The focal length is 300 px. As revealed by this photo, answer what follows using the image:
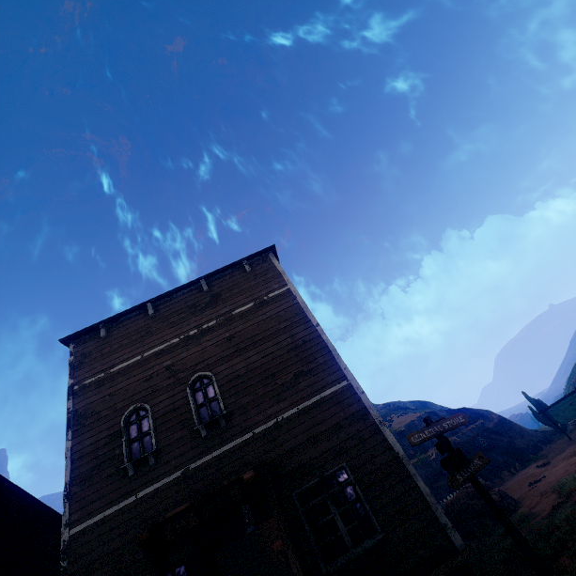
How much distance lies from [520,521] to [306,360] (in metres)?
8.93

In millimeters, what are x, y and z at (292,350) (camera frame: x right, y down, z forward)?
(150, 1945, 9267)

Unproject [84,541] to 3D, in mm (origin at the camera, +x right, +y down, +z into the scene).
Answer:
(-4761, 5951, 7003)

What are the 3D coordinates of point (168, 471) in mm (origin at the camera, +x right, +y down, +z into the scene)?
(-3048, 4711, 7666)

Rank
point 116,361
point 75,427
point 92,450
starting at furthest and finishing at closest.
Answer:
point 116,361 > point 75,427 > point 92,450

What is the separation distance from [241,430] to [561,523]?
27.0 ft

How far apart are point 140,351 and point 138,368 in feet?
2.02

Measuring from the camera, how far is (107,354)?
10.3 meters

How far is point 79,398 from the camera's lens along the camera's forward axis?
9.42 meters

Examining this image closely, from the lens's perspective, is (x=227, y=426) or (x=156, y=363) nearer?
(x=227, y=426)

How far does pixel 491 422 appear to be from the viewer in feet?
85.1

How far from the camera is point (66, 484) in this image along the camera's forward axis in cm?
785

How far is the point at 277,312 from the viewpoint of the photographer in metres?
10.2

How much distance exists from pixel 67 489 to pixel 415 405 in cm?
4813

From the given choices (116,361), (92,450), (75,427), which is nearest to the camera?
(92,450)

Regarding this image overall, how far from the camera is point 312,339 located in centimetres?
938

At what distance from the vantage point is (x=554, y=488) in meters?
10.6

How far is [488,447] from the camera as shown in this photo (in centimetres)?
2184

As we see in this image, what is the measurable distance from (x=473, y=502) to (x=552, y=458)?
1001 cm

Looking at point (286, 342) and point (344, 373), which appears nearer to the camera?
point (344, 373)

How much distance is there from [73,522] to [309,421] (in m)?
6.21

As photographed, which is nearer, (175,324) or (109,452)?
(109,452)

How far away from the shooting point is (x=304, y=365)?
8862mm
